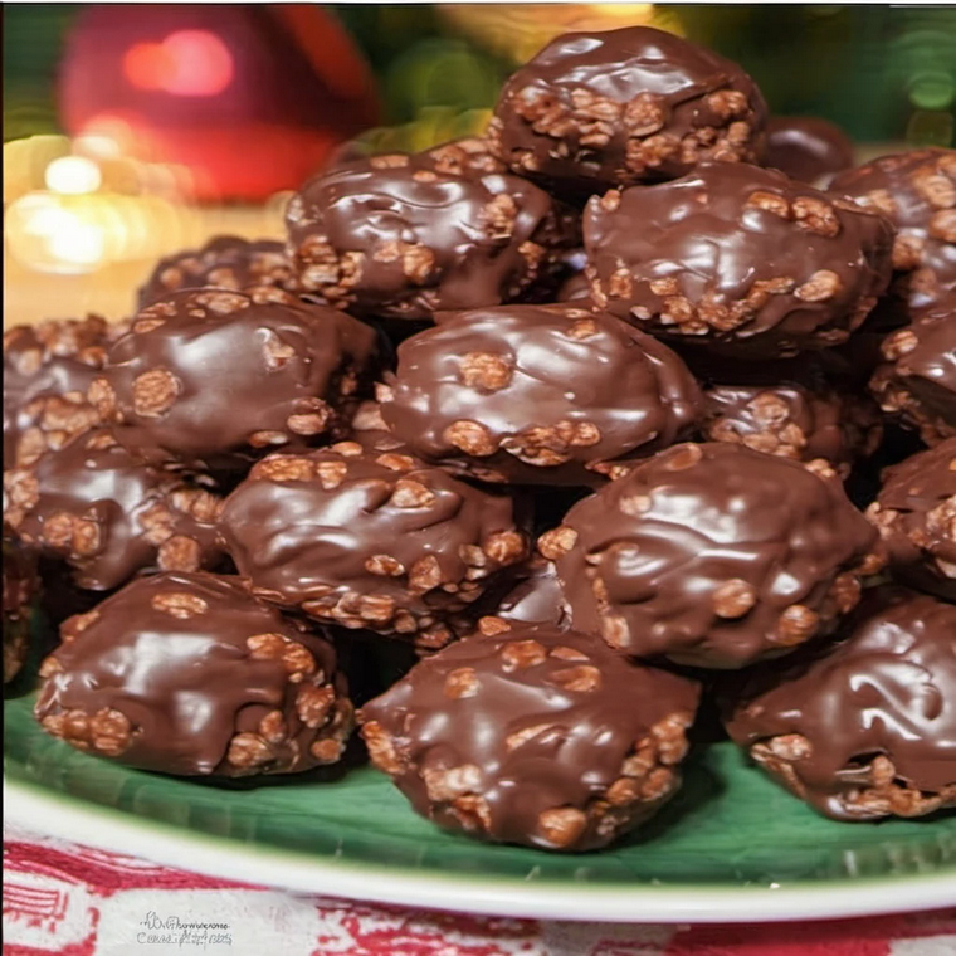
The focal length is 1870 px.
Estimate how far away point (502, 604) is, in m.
0.250
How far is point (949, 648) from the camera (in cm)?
23.0
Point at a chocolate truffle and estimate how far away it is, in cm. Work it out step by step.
Position in the image: (712, 556)
Opposite edges: (546, 556), (876, 546)
Span in the image = √((876 − 546)² + (556 − 546)²) = 330 px
True span ≈ 3.9 cm
Depth = focal length × true span / span in the image = 1870 × 3.9 / 330 = 22.1 cm
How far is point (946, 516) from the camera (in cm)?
23.1
